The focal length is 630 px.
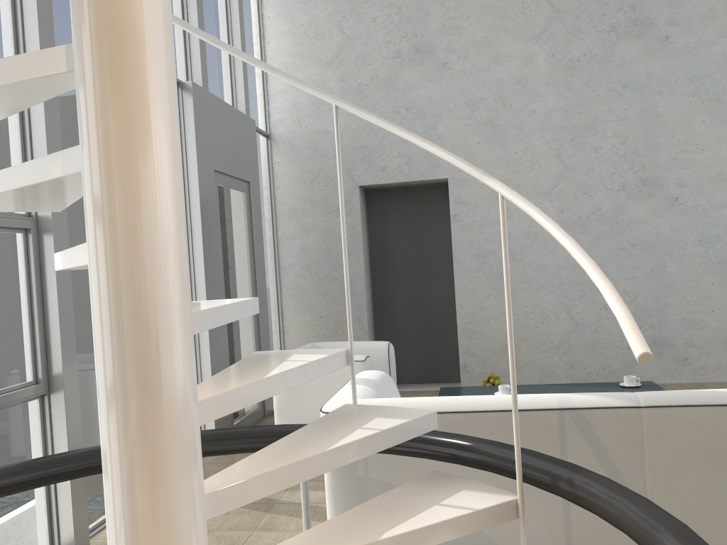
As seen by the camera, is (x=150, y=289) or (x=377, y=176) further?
(x=377, y=176)

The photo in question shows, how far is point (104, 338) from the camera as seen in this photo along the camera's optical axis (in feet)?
4.07

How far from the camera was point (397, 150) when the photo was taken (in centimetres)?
631

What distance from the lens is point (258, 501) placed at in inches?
140

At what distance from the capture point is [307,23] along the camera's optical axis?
6.43 meters

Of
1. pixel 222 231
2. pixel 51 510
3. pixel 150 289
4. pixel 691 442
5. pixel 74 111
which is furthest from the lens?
pixel 222 231

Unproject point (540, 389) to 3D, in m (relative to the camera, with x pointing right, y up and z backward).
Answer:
(1.18, -0.78, -4.18)

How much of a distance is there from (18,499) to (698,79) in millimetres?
6184

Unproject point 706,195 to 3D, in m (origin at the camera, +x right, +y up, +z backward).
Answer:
(3.18, 0.71, -5.82)

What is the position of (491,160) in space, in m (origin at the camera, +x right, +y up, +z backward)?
(1.25, 1.10, -6.15)

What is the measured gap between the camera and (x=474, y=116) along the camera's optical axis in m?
6.17

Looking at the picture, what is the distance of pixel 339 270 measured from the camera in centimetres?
644

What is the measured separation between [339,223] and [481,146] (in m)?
1.61

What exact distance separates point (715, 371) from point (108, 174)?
19.9ft

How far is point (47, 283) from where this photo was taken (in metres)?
2.94

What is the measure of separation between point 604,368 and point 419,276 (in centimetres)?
203

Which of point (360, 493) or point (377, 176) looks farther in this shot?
point (377, 176)

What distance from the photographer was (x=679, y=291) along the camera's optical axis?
5882mm

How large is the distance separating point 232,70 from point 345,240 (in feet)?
13.0

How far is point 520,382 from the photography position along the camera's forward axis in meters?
6.15

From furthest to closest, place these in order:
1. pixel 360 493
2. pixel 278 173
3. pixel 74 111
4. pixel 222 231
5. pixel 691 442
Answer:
pixel 278 173, pixel 222 231, pixel 74 111, pixel 360 493, pixel 691 442

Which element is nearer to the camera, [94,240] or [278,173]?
[94,240]

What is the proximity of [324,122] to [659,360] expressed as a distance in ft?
13.1
